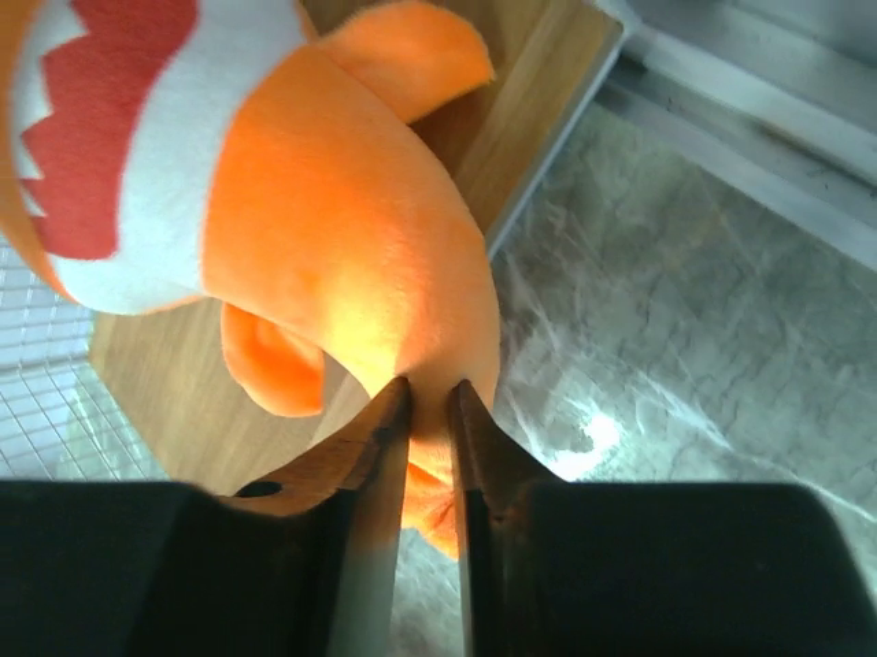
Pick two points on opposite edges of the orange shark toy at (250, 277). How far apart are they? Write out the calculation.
Real span: about 12.9 cm
Edge pixels: (41, 277), (489, 277)
Span in pixels = 489 - 41 = 448 px
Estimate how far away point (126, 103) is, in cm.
12.6
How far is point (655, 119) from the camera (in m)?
0.152
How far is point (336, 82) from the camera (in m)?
0.133
